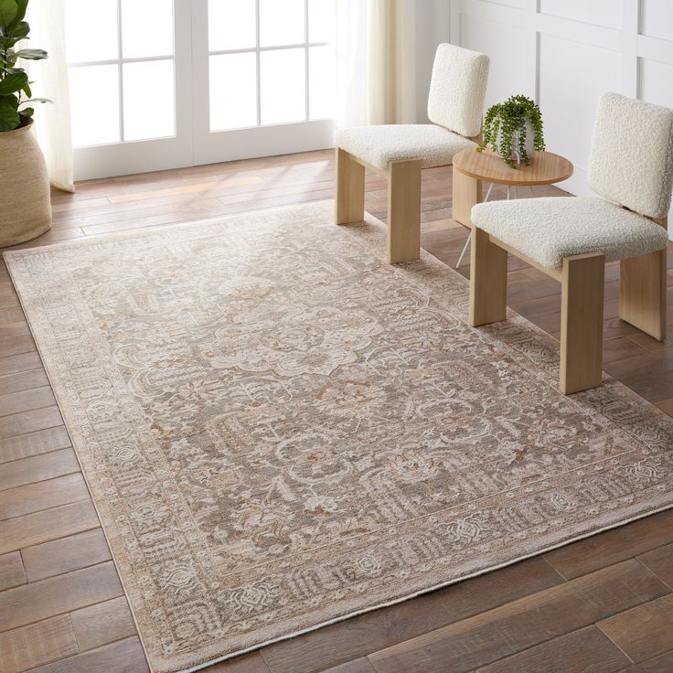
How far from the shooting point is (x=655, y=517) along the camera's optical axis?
2512 mm

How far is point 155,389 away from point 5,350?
0.64 meters

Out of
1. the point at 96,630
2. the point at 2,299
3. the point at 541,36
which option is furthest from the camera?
the point at 541,36

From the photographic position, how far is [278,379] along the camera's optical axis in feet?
10.5

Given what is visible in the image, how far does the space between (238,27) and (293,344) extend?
2.54m

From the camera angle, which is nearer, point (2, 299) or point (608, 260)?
point (608, 260)

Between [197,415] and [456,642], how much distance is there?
1.20m

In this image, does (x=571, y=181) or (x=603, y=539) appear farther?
(x=571, y=181)

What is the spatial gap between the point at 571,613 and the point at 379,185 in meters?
3.22

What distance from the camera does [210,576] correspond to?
7.57 ft

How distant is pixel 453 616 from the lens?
7.18ft

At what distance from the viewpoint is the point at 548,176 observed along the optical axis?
362 centimetres

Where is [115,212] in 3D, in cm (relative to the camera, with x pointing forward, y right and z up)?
(471, -108, 60)

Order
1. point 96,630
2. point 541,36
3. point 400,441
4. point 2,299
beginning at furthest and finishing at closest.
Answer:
1. point 541,36
2. point 2,299
3. point 400,441
4. point 96,630

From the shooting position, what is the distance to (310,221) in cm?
455

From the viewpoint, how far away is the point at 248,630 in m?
2.14

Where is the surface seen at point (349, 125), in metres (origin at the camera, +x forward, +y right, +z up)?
(5.57, 0.08, 1.22)

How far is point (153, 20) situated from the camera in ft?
16.6

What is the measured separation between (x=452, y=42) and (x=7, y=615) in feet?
14.3

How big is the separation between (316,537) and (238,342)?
3.77 ft

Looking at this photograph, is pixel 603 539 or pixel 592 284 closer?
pixel 603 539

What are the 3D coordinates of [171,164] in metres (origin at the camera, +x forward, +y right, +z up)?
(5.36, -0.92, 0.96)

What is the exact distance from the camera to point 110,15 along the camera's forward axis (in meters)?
4.95
